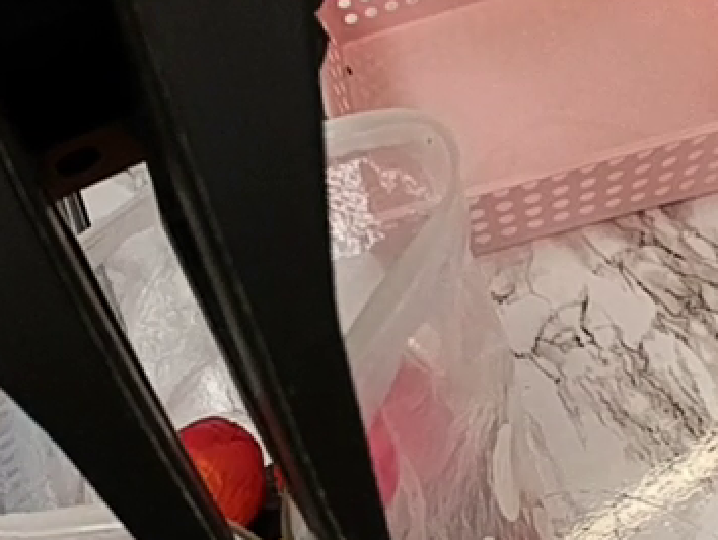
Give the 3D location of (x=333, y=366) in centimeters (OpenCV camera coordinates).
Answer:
(-0.2, 0.9, 6.6)

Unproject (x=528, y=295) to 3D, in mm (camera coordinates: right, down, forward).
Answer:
(94, 14, 380)

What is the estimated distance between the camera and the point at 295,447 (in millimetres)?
65

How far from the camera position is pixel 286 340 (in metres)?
0.06

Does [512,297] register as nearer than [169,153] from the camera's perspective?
No

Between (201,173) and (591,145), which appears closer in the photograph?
(201,173)

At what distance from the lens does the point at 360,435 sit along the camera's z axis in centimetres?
6.7

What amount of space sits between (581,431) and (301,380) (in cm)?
31.1

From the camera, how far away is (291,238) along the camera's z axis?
6.3cm

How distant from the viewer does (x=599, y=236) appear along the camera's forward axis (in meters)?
0.38

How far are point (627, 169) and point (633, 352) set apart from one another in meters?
0.10

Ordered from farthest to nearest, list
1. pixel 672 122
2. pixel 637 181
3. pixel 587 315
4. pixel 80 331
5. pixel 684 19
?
1. pixel 684 19
2. pixel 672 122
3. pixel 587 315
4. pixel 637 181
5. pixel 80 331

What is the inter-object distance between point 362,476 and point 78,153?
6.7cm

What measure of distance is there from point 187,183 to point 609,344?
1.097 feet

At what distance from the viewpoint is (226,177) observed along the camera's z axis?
6.0cm

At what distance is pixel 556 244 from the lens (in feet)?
1.27

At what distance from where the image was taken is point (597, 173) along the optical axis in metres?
0.33

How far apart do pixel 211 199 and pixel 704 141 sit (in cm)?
31.7

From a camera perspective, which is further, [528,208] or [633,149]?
[528,208]

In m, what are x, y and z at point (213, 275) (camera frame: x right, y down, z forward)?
(-0.013, 0.000, 0.062)

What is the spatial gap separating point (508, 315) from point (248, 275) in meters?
0.33

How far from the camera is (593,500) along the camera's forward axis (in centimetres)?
32.7

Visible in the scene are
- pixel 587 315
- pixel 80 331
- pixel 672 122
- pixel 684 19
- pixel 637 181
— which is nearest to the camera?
pixel 80 331
